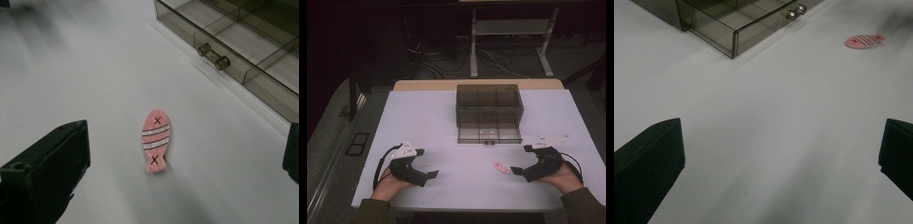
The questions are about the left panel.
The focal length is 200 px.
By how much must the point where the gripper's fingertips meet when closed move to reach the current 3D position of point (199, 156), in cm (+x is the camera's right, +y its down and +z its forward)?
(2.1, 2.6, 4.3)

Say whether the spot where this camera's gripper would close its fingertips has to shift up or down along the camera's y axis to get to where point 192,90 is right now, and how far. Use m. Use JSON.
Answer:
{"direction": "up", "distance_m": 0.029}

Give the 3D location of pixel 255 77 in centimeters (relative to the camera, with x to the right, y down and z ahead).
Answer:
(8.8, -2.8, 16.1)

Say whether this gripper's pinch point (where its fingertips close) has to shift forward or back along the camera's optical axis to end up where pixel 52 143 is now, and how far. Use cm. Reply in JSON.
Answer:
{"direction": "back", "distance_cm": 4.2}

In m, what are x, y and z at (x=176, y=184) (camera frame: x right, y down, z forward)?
(0.020, 0.053, 0.147)

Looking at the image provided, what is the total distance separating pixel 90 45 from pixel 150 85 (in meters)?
0.107

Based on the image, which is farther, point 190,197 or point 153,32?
point 153,32

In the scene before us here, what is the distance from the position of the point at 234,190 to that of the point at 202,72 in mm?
114

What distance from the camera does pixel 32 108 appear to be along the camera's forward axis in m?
0.216

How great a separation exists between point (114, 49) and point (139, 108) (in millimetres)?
96

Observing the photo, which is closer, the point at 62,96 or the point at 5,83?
the point at 62,96

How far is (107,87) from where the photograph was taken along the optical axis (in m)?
0.213

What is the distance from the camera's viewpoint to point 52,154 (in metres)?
0.066

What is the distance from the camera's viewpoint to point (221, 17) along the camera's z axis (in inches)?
9.43

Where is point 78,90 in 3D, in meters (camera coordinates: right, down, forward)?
(-0.073, -0.023, 0.218)

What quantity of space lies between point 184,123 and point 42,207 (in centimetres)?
12.8

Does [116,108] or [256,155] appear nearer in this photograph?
[256,155]

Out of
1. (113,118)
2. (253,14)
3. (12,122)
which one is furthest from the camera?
(253,14)

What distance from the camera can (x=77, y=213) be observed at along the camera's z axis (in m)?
0.150

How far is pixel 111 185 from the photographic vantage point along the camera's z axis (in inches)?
6.15

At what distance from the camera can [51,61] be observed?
0.829ft

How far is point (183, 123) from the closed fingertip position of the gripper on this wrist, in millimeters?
63

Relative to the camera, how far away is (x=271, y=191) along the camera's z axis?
13.1 cm

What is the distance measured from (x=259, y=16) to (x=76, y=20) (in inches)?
9.53

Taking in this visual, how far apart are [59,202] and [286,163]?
0.292ft

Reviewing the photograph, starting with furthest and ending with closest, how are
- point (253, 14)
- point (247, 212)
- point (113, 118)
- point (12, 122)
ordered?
point (253, 14) > point (12, 122) > point (113, 118) > point (247, 212)

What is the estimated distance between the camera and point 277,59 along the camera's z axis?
0.618 feet
